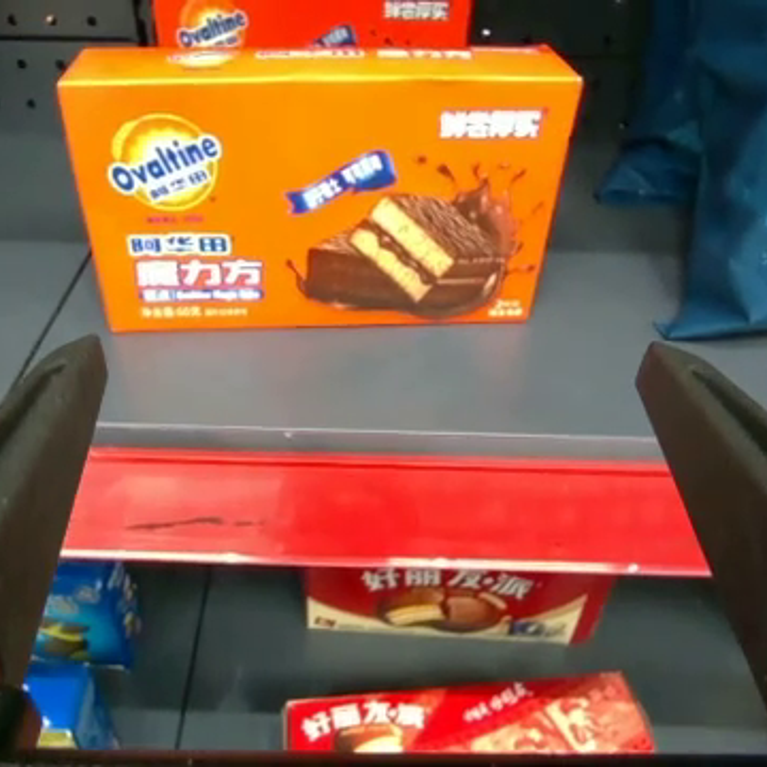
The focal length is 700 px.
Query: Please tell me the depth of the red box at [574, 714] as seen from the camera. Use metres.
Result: roughly 0.500 m
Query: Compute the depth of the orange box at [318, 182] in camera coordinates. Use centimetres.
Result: roughly 26.3 cm
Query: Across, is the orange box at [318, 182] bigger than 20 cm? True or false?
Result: false
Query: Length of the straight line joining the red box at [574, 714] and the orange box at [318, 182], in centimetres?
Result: roughly 43.4 cm
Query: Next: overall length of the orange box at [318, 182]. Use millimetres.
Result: roughly 185 mm
